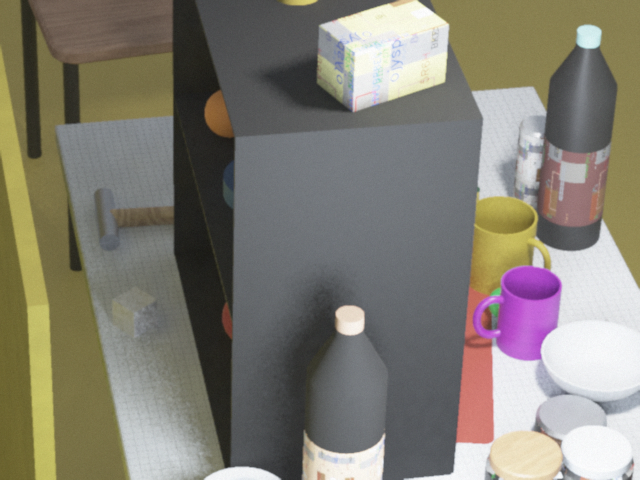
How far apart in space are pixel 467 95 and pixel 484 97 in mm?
940

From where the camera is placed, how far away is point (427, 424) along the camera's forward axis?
108.85 inches

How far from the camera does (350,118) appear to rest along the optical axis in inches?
99.55

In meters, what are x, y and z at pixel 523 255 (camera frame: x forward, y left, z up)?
(3.082, -0.260, -0.020)

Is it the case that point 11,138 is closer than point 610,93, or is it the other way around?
point 11,138

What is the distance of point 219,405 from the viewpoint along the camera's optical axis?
2.900m

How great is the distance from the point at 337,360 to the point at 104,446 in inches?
56.34

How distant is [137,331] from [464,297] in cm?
52.0

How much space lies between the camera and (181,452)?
9.300ft

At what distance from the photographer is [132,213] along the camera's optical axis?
3.195 metres

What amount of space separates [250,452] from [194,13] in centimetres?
56.8

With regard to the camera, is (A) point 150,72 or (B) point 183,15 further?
(A) point 150,72

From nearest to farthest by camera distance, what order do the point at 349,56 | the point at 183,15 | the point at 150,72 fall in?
1. the point at 349,56
2. the point at 183,15
3. the point at 150,72

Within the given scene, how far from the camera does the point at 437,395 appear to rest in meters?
2.743

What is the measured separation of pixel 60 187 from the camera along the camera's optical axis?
14.874 feet

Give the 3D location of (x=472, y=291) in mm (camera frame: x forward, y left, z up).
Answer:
(3115, -197, -67)

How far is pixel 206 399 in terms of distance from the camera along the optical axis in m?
2.917
